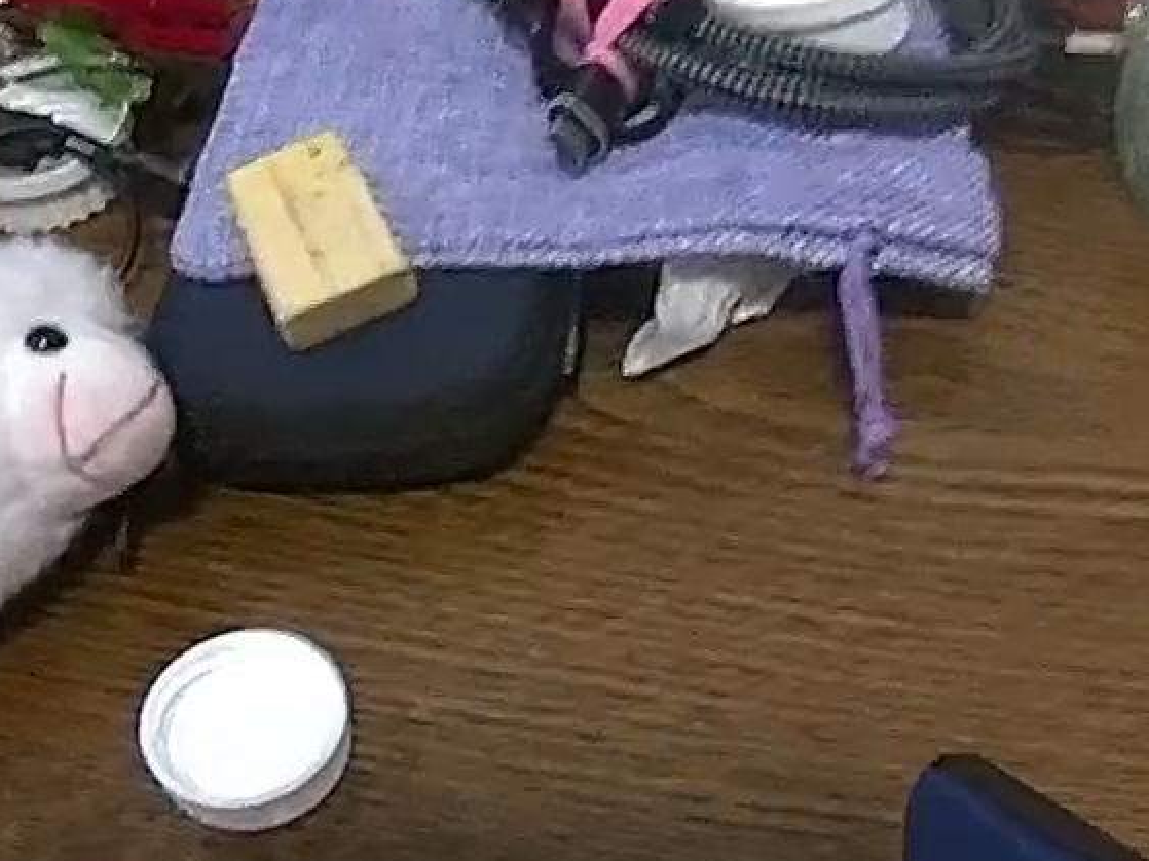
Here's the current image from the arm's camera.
Operator: Does the right half of the photo contain more or less of the yellow block seen at x=319, y=237 than the left half?
Robot: Less
Operator: If a hook dragged the white round lid horizontally until it reached the nearer side edge of the picture, would it move right or left?
Robot: Left
